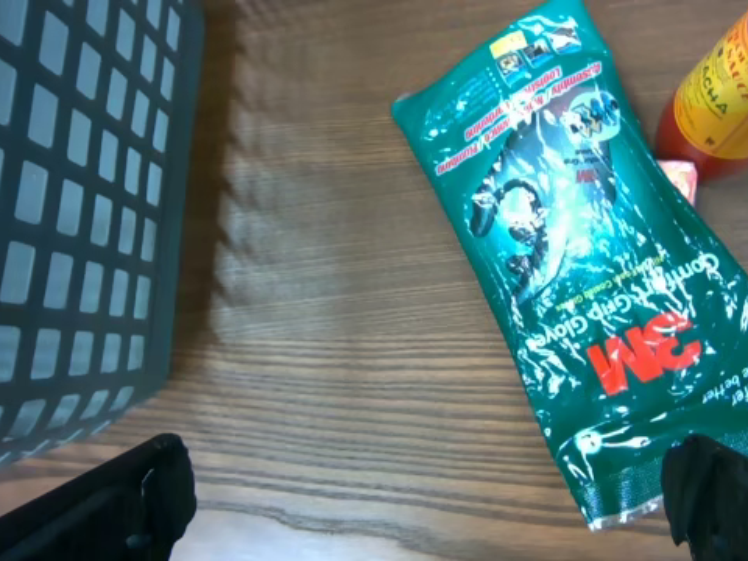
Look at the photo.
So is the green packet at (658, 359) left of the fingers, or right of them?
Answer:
Right.
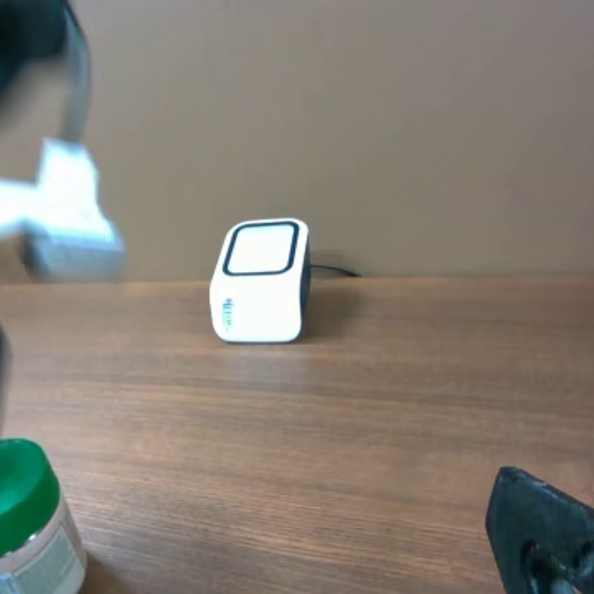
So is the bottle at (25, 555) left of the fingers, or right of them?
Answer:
Left.
